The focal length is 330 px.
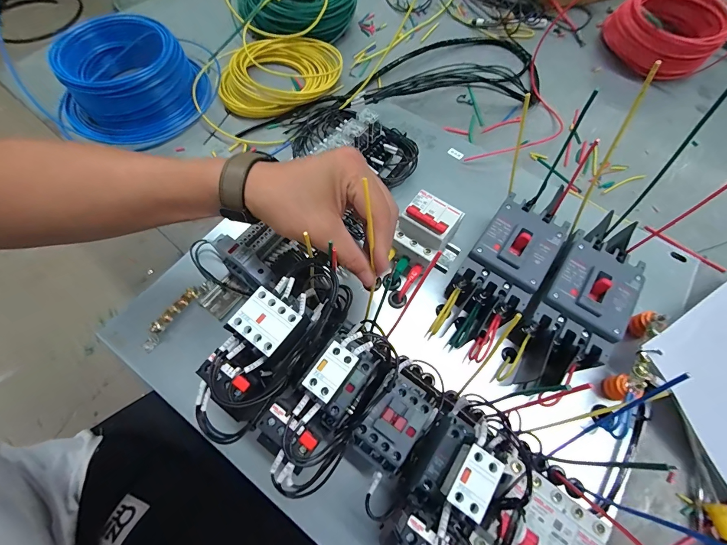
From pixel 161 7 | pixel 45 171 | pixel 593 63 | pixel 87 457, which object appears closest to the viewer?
pixel 45 171

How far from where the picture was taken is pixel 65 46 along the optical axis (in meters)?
0.48

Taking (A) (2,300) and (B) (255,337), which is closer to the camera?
(B) (255,337)

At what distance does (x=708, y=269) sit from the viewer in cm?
41.5

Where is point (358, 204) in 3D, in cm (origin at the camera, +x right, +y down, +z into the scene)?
(-0.4, -5.3, 25.7)

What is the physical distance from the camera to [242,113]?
51.5 cm

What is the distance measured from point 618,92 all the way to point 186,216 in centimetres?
69.9

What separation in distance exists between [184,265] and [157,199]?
14.7cm

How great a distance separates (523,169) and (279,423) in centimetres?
46.7

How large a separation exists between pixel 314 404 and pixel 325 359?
35mm

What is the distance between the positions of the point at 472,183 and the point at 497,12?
0.43m

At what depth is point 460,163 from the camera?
1.586 feet

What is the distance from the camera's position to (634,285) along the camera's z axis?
33.1 centimetres

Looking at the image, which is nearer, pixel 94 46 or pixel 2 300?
pixel 94 46

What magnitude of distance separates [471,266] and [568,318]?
0.10 meters

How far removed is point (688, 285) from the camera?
0.40 m

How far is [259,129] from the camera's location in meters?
0.52

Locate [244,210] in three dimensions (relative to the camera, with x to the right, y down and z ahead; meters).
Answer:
(-0.098, -0.051, 0.272)

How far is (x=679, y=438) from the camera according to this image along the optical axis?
33.9 centimetres

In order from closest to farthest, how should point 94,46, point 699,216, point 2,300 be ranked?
point 699,216 < point 94,46 < point 2,300

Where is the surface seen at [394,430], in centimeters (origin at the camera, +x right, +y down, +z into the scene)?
(2.4, 12.4, 25.9)

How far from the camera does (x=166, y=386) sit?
34.6cm
